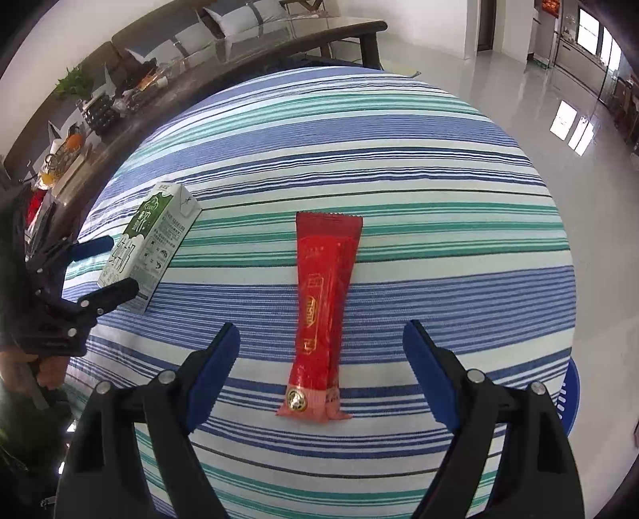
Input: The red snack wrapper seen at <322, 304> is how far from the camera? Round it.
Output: 13 centimeters.
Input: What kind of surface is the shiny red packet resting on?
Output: A striped tablecloth
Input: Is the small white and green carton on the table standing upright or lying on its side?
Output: The carton is lying on its side.
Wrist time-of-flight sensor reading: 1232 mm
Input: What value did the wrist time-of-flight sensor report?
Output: 1232 mm
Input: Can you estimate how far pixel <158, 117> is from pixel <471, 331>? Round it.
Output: 58 centimeters.
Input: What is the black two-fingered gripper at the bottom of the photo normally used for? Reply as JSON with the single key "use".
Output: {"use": "grasping and picking up objects"}
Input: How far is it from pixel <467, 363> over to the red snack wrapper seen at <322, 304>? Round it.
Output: 10 centimeters.
